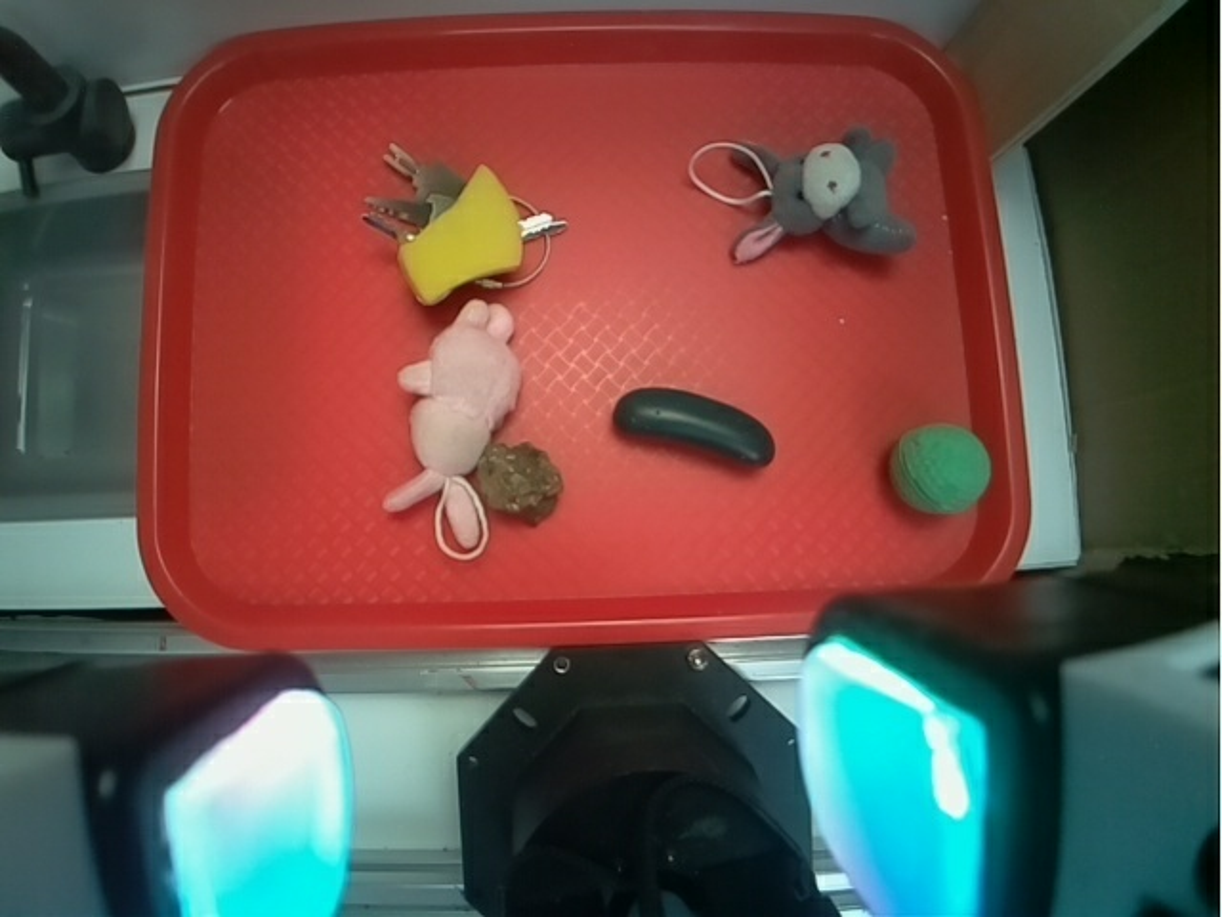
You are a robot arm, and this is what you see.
If the photo were rotated 180 degrees, would the yellow sponge be to the left or right of the gray animal?
Right.
If this photo were flipped upside down, would the pink bunny appear below the gray animal?
No.
If the camera were pointing due south, would the pink bunny be east or west of the green knitted ball?
East.
To set a cup down right next to the green knitted ball, which side of the image should it go on, left or right?
Right.
If you're looking at the dark green pickle in the image and want to look at the pink bunny next, which way do you shift your gaze, right or left?
Left.
If a vertical line is drawn on the image halfway between the yellow sponge and the gray animal, is the yellow sponge to its left or right?
Left.
